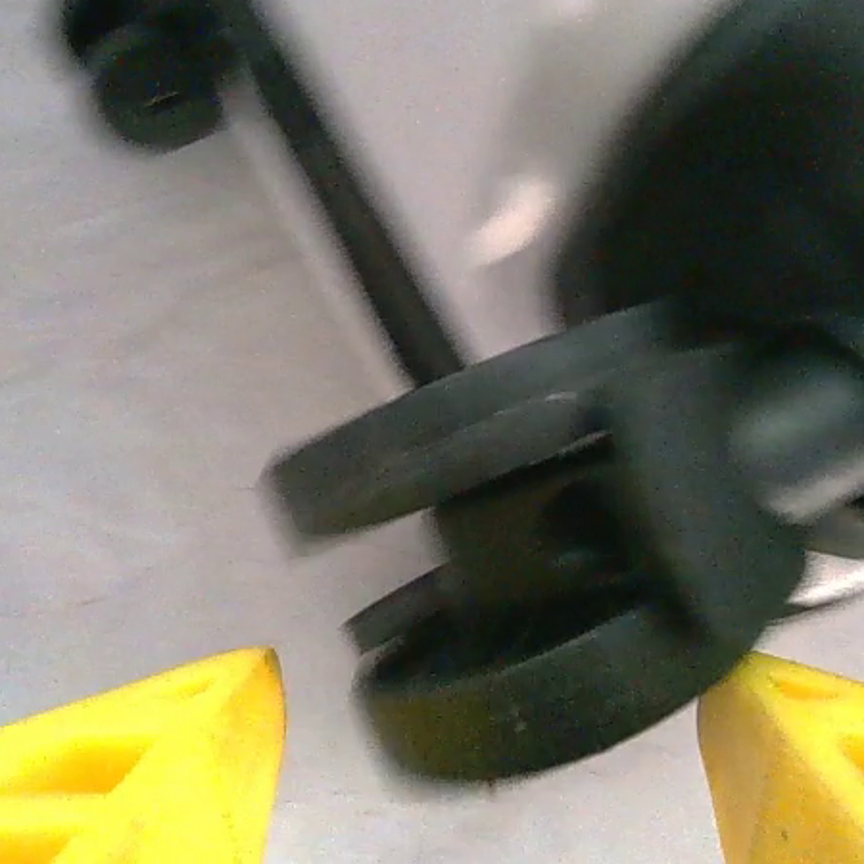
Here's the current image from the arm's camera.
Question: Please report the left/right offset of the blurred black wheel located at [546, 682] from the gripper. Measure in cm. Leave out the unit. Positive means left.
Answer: -0.5

